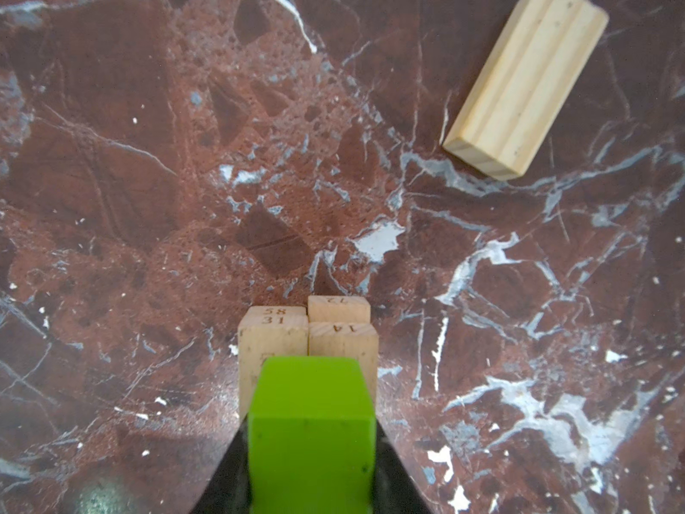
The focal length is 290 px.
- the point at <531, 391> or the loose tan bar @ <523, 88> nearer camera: loose tan bar @ <523, 88>
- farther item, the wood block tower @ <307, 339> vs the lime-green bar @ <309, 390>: wood block tower
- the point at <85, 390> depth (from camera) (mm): 119
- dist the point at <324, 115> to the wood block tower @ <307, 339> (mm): 85
